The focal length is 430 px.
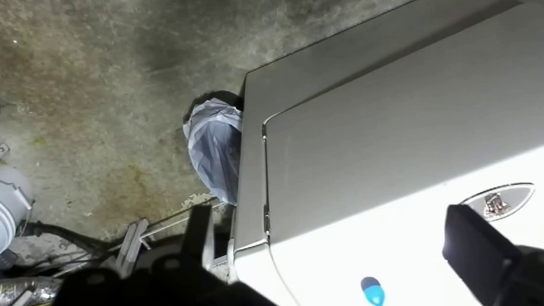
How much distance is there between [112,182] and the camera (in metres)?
1.551

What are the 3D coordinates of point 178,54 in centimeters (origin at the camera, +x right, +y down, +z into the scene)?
(-28.3, -29.8, 129.5)

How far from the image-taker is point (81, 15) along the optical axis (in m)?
1.225

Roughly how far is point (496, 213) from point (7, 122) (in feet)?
4.820

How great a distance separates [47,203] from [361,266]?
1.405m

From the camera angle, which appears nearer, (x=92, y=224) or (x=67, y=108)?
(x=67, y=108)

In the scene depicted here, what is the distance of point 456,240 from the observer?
15.3 cm

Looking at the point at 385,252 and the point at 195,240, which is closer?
the point at 195,240

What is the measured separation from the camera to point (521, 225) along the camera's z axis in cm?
52.9

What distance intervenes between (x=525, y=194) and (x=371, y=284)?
21.0 centimetres

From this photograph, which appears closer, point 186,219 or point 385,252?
point 385,252

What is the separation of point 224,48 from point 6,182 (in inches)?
34.60

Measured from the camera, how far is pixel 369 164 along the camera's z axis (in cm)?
64.5

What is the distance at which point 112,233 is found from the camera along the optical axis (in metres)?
1.673

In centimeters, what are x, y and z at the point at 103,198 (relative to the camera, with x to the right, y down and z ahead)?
(-63.6, 17.2, 158.6)

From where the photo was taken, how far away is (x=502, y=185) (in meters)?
0.525

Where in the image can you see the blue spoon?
[374,293]

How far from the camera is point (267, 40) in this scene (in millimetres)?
1290
